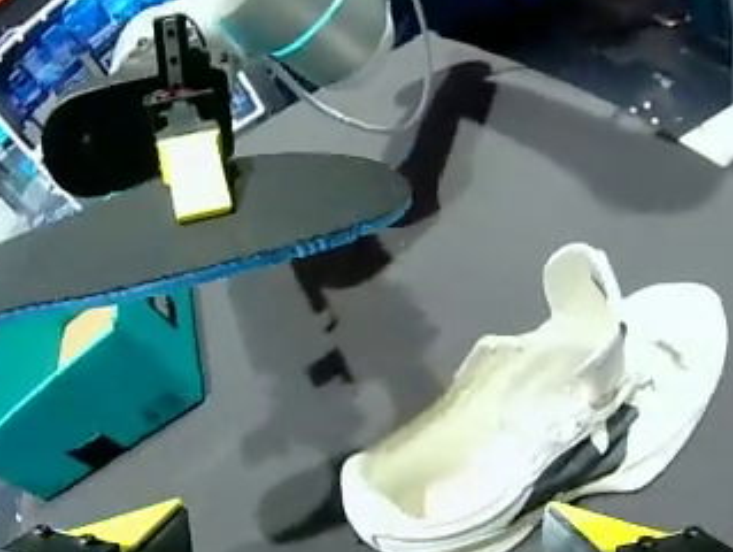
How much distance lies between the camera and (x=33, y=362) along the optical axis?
620mm

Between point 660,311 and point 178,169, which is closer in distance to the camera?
point 178,169

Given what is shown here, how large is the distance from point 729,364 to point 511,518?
0.705ft

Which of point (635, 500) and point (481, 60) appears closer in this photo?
point (635, 500)

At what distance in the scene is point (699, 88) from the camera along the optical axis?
1720 mm

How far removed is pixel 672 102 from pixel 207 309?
2063 mm

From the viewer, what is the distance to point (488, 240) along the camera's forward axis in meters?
0.482

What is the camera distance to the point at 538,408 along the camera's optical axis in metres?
0.264

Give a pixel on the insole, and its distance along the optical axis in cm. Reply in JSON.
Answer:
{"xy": [150, 247], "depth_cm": 15.9}

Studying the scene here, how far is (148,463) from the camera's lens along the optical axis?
46.7 cm

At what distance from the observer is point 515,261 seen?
1.475ft

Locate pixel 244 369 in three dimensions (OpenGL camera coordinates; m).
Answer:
(-0.130, -0.097, -0.500)

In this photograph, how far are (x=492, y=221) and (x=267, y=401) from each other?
0.294m

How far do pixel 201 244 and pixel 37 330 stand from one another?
0.719 metres

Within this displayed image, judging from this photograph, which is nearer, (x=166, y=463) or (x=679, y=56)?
(x=166, y=463)

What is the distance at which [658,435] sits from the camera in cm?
25.2

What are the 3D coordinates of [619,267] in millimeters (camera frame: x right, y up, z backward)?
(225, 12, -396)

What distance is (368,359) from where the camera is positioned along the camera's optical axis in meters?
0.442
